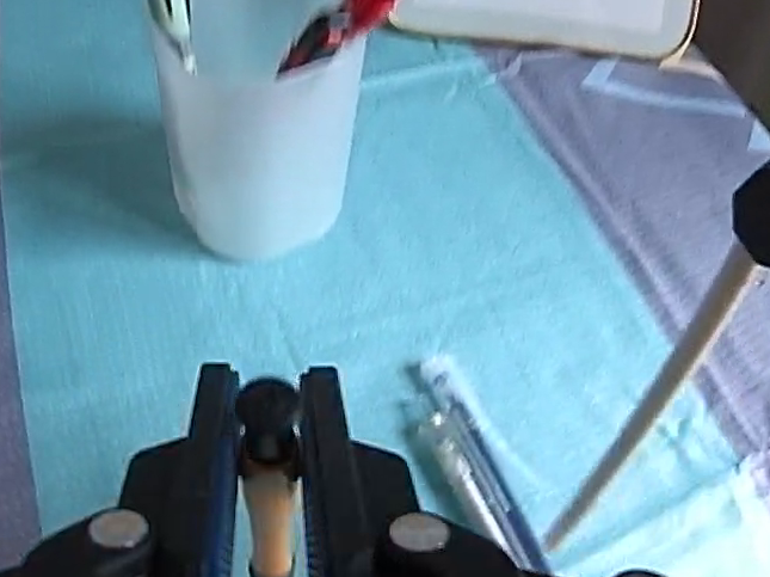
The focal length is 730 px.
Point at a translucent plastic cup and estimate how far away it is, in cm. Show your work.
Pixel: (257, 143)
Edges: (163, 120), (357, 93)
Size in the image = sqrt((357 - 163)**2 + (120 - 93)**2) = 196 px
True size ~ 6.9 cm
Distance = focal length * true size / size in the image = 730 * 6.9 / 196 = 25.7 cm
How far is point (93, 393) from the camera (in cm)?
25.5
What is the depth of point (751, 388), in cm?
25.4
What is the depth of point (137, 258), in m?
0.295
